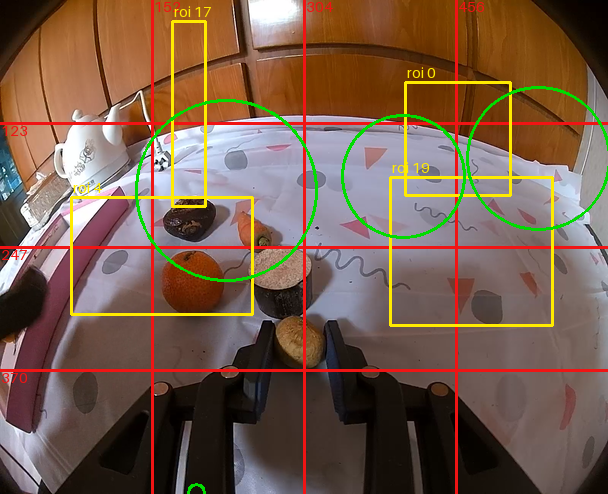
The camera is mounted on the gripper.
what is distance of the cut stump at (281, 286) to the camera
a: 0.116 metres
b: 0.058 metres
a
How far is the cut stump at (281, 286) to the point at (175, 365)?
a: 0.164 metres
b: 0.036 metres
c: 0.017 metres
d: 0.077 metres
d
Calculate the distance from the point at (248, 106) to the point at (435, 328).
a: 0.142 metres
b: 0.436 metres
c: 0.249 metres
b
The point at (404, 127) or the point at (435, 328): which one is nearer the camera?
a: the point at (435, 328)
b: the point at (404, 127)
a
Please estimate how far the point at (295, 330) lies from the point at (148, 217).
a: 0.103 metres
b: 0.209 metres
b
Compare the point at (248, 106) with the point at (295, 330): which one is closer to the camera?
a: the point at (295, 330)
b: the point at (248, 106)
a
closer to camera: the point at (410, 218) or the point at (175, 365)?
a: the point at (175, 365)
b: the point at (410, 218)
a
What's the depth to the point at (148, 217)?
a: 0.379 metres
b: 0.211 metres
b
